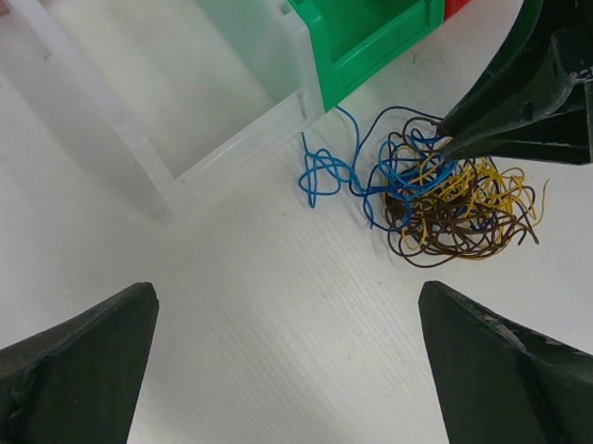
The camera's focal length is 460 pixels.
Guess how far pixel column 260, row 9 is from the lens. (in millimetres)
268 mm
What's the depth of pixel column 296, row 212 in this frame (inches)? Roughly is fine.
13 in
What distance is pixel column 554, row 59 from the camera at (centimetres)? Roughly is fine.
18 cm
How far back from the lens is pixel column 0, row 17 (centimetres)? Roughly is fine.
29 cm
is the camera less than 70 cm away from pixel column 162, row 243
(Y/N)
Y
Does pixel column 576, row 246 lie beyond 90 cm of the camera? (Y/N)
N
